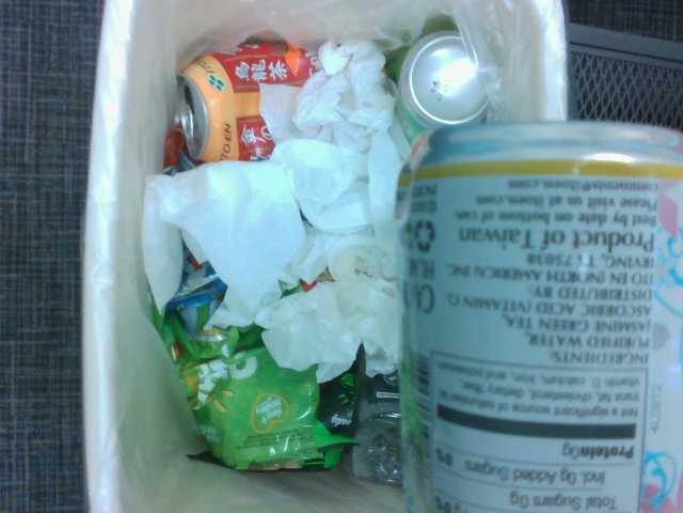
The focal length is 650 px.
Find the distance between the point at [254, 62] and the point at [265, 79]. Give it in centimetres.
approx. 1.4 cm

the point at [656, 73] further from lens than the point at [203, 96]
yep

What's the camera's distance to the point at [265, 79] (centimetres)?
approx. 43.3 cm

